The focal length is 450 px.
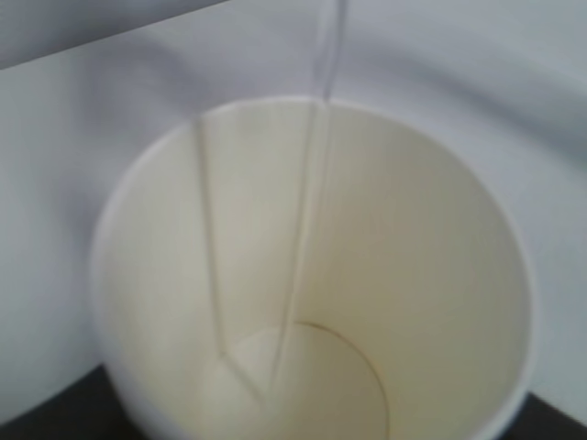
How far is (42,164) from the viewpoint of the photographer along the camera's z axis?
0.843ft

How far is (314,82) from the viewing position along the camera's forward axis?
0.356 metres

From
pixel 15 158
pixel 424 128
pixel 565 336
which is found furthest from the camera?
pixel 424 128

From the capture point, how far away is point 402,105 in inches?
13.80

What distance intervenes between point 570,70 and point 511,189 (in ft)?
0.702

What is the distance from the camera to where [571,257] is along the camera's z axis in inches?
10.39

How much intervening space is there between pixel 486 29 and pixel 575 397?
38.2cm

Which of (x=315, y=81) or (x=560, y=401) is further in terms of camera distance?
(x=315, y=81)

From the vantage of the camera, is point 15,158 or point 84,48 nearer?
point 15,158

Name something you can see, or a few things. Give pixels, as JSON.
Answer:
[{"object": "cup", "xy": [413, 274]}, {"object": "stream", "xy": [306, 229]}]

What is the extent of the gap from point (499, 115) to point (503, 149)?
0.045m

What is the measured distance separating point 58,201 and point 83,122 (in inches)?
2.70

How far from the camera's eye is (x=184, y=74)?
0.339m

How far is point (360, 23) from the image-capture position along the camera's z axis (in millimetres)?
441

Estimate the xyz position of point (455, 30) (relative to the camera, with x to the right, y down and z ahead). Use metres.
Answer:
(0.162, -0.175, 0.455)

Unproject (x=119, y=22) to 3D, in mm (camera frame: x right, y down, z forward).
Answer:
(-147, -155, 385)

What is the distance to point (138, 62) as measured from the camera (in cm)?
34.1

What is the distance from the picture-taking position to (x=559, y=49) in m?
0.460
